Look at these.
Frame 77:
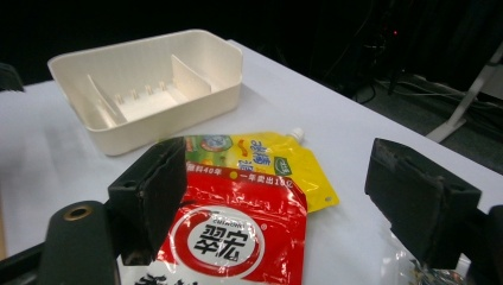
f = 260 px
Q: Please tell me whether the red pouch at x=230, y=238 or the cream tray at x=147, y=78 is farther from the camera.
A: The cream tray
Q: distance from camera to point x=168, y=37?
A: 42.1cm
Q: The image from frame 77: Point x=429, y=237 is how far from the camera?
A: 7.0cm
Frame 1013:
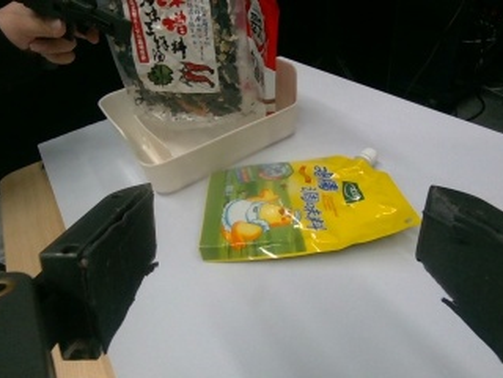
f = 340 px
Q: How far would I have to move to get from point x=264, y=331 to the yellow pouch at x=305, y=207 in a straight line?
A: 12.8cm
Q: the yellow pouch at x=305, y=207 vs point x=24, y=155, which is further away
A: Point x=24, y=155
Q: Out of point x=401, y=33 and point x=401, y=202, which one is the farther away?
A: Point x=401, y=33
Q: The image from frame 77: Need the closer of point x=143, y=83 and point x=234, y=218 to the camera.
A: Point x=234, y=218
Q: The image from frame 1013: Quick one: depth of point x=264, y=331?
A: 26.7cm
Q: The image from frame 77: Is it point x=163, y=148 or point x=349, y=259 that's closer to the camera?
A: Point x=163, y=148
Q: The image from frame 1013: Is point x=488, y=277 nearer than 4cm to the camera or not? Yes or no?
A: No
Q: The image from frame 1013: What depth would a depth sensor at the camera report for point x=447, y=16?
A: 127.3cm
